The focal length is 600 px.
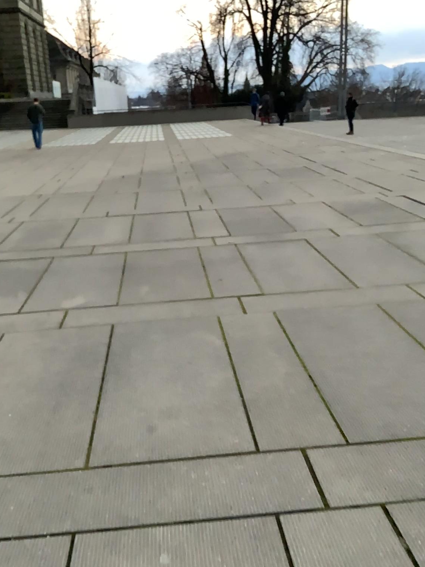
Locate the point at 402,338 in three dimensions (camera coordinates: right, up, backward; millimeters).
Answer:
(1174, -338, -3755)

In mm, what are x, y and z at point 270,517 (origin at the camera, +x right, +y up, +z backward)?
(210, -855, -2228)

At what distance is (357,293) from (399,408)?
172 cm

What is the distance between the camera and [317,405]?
3.00 meters

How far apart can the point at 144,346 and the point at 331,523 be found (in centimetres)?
190

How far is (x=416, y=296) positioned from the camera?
4437mm

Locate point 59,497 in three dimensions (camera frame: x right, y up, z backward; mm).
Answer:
(-605, -849, -2393)

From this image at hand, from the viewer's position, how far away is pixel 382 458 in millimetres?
2557

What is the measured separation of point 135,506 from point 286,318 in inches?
82.7

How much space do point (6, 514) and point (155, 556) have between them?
2.10ft

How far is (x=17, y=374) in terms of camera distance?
137 inches

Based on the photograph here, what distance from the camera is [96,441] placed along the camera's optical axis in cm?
277

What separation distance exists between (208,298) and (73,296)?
1105mm

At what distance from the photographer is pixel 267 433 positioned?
109 inches

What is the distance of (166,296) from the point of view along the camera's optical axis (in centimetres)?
473

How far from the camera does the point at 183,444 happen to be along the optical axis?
8.93 feet

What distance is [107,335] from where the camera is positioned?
4022 millimetres

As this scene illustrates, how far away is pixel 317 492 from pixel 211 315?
81.1 inches
